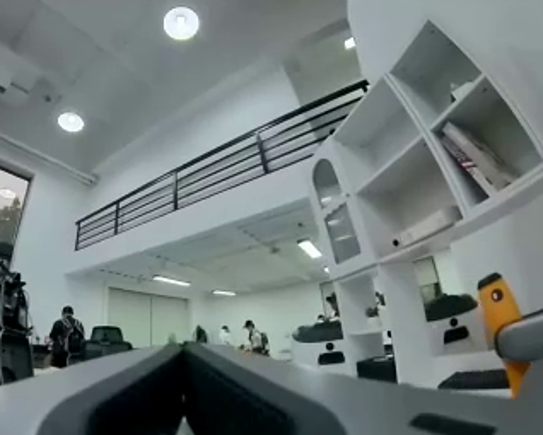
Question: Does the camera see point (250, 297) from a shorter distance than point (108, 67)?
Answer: no

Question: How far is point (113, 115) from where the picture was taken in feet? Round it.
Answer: The estimated depth of point (113, 115) from the camera is 15 feet.

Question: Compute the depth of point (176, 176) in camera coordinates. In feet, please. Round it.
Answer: From the viewpoint of this photo, point (176, 176) is 13 feet away.

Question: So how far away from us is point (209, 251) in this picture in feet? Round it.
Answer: The distance between the camera and point (209, 251) comes out to 15 feet.

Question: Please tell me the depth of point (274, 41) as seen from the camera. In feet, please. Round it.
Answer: Point (274, 41) has a depth from the camera of 13 feet.

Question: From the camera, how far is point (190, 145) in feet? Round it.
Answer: In this image, the depth of point (190, 145) is roughly 14 feet.

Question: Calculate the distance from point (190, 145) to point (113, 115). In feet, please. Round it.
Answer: The distance from point (190, 145) to point (113, 115) is 7 feet.

